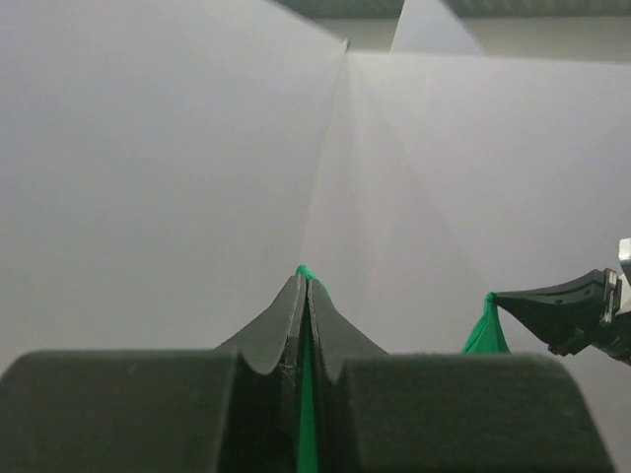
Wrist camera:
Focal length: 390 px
(1) I need to know which of the point at (105, 20) and the point at (561, 67) is farther from the camera.
Solution: The point at (561, 67), by depth.
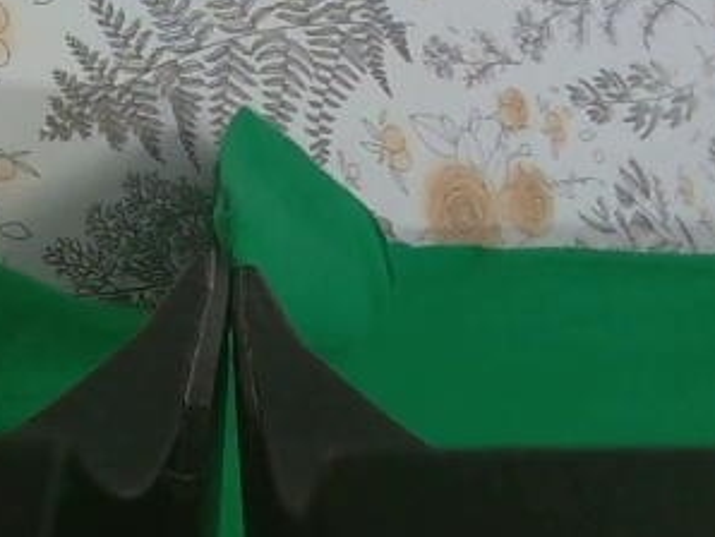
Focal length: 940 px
(2) I need to know which of the point at (118, 423) and the point at (685, 425) is farther from the camera.
Solution: The point at (685, 425), by depth.
